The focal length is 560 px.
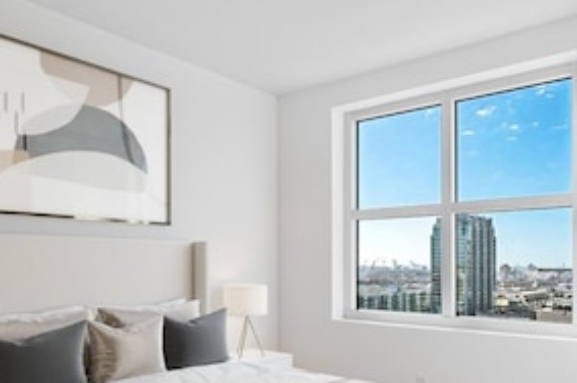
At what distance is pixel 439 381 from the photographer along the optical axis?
3.89 m

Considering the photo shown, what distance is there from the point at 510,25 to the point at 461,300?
6.15 ft

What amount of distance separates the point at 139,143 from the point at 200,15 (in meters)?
0.92

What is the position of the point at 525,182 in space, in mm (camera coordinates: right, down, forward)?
(1598, -35, 3954)

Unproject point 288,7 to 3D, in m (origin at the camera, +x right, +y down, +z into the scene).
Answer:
(-0.02, -1.05, 3.43)

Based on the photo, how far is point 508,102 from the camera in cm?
412

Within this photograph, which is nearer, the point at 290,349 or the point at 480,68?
the point at 480,68

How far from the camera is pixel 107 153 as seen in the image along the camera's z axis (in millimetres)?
3547

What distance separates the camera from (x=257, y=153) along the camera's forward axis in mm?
4839

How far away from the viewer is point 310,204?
4788mm

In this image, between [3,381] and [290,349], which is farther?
[290,349]

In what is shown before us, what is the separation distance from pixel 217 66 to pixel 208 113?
0.35m

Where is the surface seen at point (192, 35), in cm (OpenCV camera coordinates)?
(-65, -100, 379)

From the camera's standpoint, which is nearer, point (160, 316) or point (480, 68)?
point (160, 316)

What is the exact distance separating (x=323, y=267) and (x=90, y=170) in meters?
2.08

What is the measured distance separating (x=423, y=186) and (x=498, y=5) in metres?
1.42

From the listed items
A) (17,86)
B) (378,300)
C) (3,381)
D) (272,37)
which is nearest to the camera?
(3,381)

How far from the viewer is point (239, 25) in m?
3.66

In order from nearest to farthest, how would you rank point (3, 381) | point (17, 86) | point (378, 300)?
point (3, 381), point (17, 86), point (378, 300)

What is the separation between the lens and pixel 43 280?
303cm

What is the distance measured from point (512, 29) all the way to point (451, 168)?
3.25 ft

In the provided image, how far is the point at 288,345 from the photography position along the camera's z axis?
15.6 ft

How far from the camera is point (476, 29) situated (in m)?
3.81
